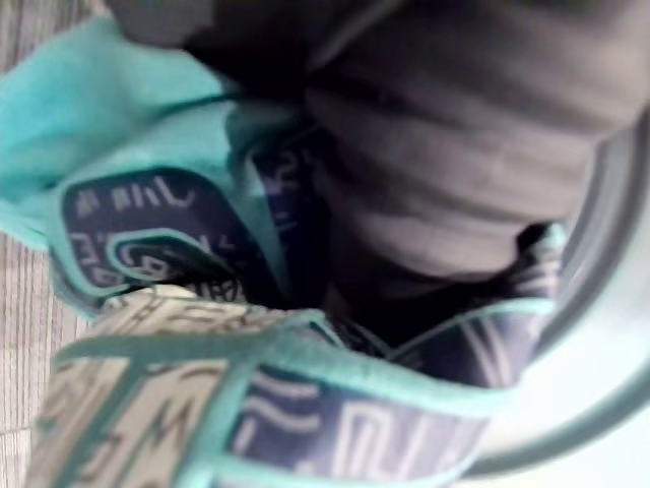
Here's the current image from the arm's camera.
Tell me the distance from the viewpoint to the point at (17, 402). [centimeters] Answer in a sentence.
The camera is separated from the point at (17, 402) by 49.6 cm.
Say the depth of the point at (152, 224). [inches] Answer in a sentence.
The camera sees the point at (152, 224) at a depth of 2.7 in.
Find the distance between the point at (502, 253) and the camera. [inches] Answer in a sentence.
Seen from the camera, the point at (502, 253) lies at a depth of 2.4 in.
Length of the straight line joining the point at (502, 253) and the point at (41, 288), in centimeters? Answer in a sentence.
The distance of the point at (502, 253) from the point at (41, 288) is about 62.3 cm.
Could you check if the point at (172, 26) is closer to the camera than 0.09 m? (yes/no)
Yes
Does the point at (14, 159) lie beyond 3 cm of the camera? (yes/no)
Yes
